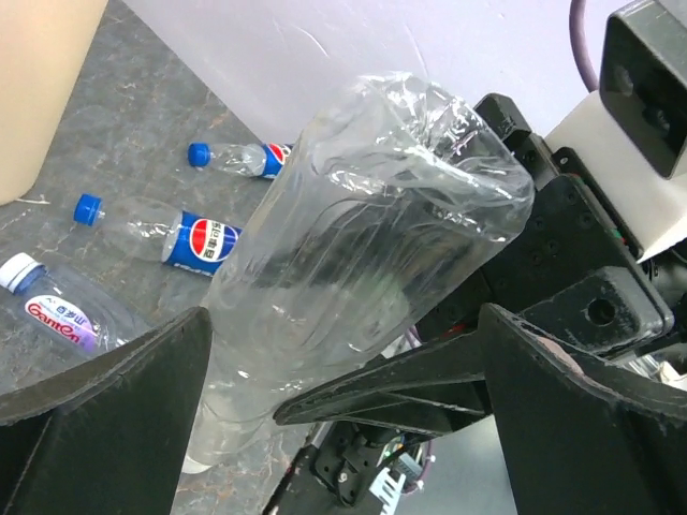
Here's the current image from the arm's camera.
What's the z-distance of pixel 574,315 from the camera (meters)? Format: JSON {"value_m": 0.138}
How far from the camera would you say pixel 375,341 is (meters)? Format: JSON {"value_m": 0.156}
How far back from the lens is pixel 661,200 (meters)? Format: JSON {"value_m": 0.145}
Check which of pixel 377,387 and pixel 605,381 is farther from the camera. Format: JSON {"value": "pixel 377,387"}
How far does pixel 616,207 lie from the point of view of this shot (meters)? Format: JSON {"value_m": 0.157}
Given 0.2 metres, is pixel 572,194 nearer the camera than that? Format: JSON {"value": true}
